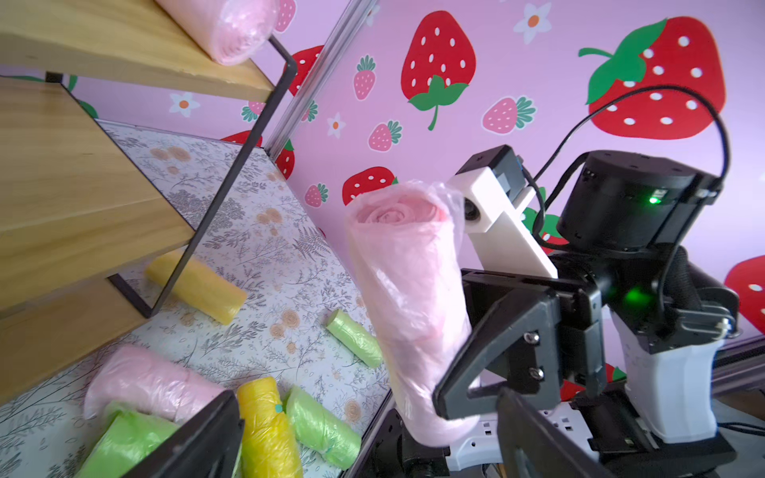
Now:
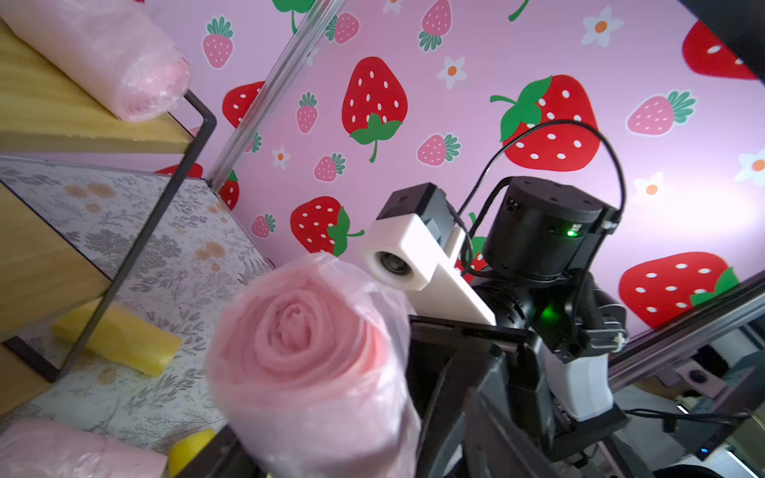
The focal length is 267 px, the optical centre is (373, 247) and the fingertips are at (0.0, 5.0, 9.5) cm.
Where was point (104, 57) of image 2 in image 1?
out of view
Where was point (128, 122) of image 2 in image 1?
[221, 65]
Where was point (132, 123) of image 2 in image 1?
[223, 65]
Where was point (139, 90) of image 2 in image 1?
[233, 27]
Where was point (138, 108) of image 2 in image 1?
[231, 49]
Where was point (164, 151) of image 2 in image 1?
[249, 98]
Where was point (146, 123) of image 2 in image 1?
[235, 68]
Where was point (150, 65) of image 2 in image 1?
[244, 1]
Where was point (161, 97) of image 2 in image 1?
[251, 37]
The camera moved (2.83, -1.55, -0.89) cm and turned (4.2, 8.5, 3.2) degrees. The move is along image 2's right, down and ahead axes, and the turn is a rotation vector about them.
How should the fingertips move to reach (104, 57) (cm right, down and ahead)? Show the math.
Match in image 1: out of view, so can't triangulate
Estimated depth ≈ 14.4 cm
Right of the camera ≈ -14.5 cm
Down from the camera ≈ -9.7 cm
Offset = (right, down, depth) − fingertips = (-14.5, -9.7, 14.4) − (0.0, 5.0, 9.5) = (-14.5, -14.7, 4.9) cm
Between the fingers? no
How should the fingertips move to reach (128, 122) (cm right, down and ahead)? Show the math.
Match in image 1: (221, 65)
Lens distortion: small, but non-square pixels can throw off triangulation
Estimated depth ≈ 16.9 cm
Right of the camera ≈ -15.5 cm
Down from the camera ≈ -7.5 cm
Offset = (right, down, depth) − fingertips = (-15.5, -7.5, 16.9) − (0.0, 5.0, 9.5) = (-15.5, -12.5, 7.4) cm
Between the fingers? no
